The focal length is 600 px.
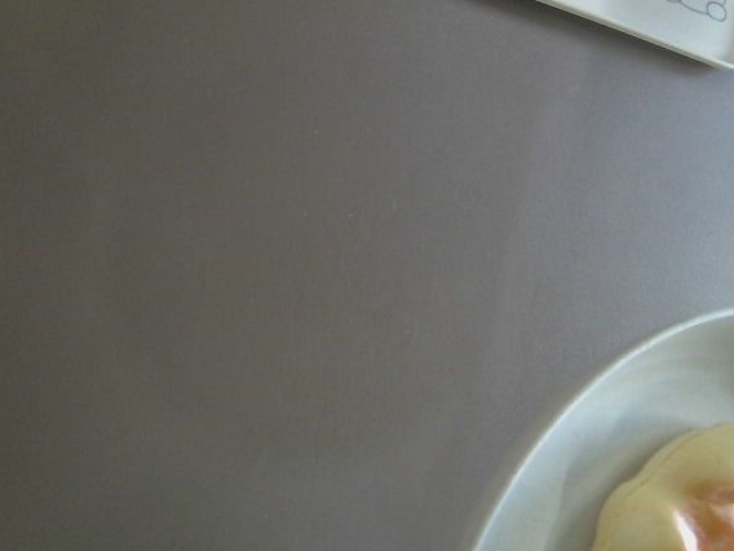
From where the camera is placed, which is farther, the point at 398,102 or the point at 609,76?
the point at 609,76

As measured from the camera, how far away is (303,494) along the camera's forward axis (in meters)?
0.34

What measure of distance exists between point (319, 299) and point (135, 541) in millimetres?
158

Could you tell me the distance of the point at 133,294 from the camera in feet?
1.01

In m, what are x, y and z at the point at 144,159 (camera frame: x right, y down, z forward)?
(-0.112, -0.058, 0.306)

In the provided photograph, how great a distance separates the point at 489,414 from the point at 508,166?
15.4 centimetres

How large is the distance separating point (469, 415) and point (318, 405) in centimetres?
9.6

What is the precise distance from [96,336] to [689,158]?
1.277ft

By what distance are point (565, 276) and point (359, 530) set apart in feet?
0.66

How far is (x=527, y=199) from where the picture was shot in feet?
1.22

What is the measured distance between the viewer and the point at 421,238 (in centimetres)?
35.4

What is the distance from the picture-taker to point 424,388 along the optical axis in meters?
0.36

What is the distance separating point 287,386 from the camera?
33.4cm

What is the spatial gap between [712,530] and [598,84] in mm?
300

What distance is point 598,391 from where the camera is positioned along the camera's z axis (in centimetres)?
19.1

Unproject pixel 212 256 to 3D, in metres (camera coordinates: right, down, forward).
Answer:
(-0.081, -0.010, 0.319)

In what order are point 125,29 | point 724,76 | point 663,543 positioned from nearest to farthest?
1. point 663,543
2. point 125,29
3. point 724,76

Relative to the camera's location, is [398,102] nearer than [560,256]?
Yes

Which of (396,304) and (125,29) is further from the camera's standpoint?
(396,304)

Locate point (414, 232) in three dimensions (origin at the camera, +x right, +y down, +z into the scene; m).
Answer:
(0.028, -0.025, 0.352)

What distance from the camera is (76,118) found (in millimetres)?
296

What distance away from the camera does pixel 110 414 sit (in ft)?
1.01

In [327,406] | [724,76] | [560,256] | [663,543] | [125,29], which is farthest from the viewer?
[724,76]
